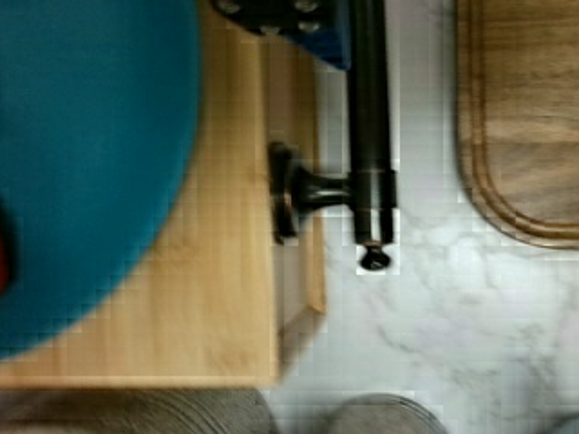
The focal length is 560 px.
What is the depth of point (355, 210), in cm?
27.1
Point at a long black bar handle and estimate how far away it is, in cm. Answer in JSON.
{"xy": [373, 174], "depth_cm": 26.8}
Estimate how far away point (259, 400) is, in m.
0.37
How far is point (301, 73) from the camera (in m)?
0.34
